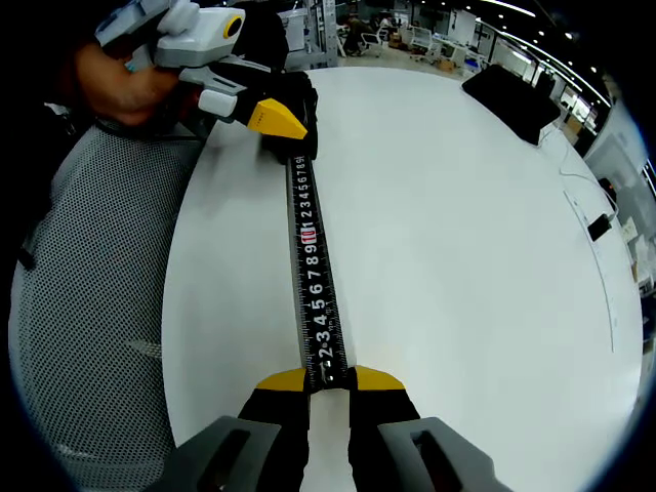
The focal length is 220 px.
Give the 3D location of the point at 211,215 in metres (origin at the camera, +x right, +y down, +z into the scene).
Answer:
(-0.113, -0.042, 0.181)

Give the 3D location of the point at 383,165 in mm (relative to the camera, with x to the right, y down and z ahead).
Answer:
(53, -94, 196)

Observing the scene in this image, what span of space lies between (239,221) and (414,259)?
14.8cm

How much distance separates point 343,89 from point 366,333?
14.20 inches

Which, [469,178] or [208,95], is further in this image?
[469,178]

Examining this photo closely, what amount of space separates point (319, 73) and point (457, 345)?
51.0 cm

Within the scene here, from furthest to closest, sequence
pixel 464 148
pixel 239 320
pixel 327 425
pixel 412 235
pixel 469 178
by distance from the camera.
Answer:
pixel 464 148 → pixel 469 178 → pixel 412 235 → pixel 239 320 → pixel 327 425

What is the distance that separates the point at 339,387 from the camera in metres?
0.103

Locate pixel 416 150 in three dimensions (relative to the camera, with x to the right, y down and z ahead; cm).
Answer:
(9.6, -12.2, 20.6)

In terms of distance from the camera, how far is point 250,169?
203 mm

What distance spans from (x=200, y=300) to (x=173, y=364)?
0.061 m

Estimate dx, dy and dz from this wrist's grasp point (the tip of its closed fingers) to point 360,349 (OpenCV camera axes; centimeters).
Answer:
(1.5, -0.4, 0.6)

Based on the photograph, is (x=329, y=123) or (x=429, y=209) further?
(x=329, y=123)

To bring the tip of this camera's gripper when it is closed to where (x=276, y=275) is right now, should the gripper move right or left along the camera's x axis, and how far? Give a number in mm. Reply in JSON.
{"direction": "left", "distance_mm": 43}

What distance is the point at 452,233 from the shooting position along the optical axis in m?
0.162

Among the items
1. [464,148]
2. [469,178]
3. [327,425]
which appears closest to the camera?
[327,425]

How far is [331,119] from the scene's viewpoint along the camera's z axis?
9.27 inches

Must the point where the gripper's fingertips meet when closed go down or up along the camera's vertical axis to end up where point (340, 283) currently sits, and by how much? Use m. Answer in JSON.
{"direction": "up", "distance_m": 0.046}

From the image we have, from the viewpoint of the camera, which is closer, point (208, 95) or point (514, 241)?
point (208, 95)

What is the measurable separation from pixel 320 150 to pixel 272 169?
2.16 inches

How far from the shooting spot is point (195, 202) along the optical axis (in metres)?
0.191

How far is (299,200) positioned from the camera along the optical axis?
0.529 feet

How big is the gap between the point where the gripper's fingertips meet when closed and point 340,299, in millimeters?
40

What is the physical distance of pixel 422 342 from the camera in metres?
0.130

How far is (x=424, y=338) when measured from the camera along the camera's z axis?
131 millimetres

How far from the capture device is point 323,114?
0.242 metres

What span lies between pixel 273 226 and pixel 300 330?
0.087 metres
